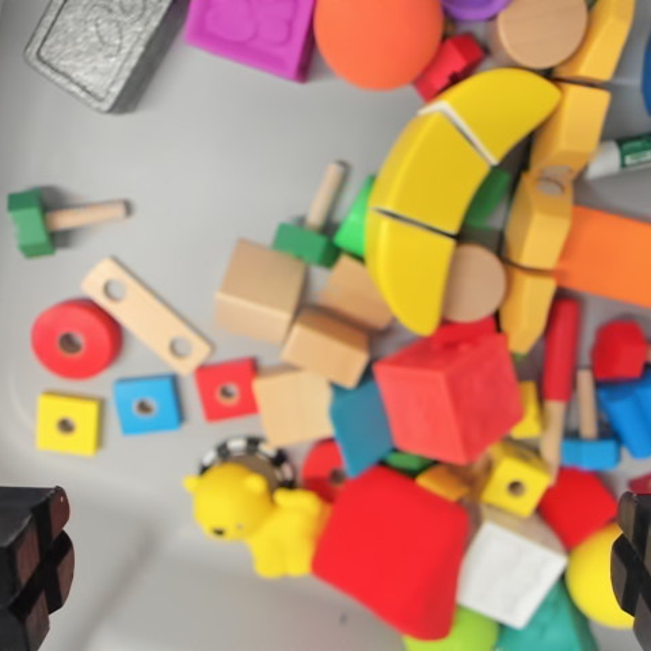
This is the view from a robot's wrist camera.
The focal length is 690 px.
Of the purple block near (255,30) and the white cube near (511,570), the more distant from the viewpoint is the white cube.
From the lens, the orange slab near (638,258) is about 15 inches away.
The depth of the red cushion-like block near (388,545) is 15 inches.
From the viewpoint of this photo, the yellow bear near (254,511) is 16 inches away.
To fit around the wooden strip near (148,315), the fingers should spread 1 inch.
The estimated depth of the green-headed peg near (53,216) from the camera is 15 inches.
